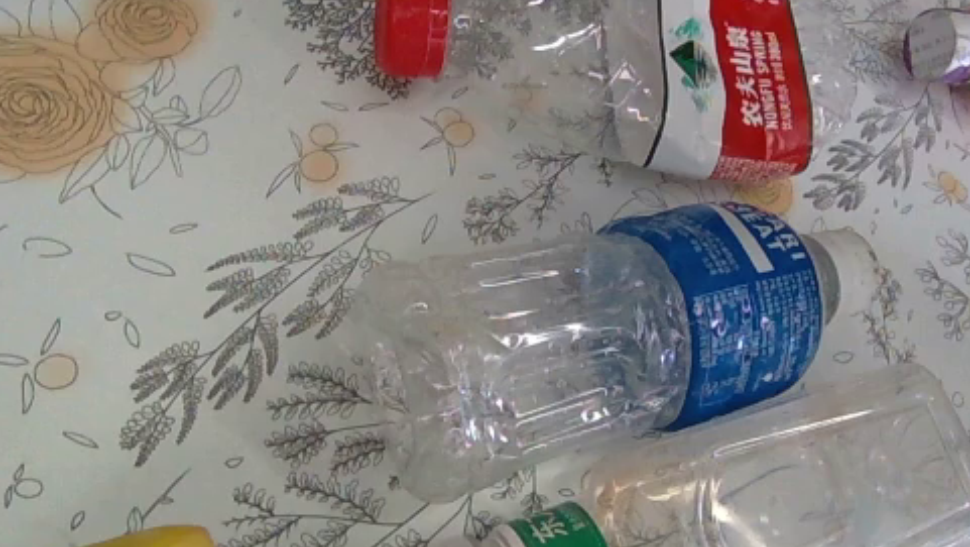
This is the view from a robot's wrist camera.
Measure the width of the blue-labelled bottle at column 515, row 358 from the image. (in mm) 54 mm
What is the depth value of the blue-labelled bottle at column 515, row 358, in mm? 180 mm
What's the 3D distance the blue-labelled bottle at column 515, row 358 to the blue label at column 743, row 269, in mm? 69 mm
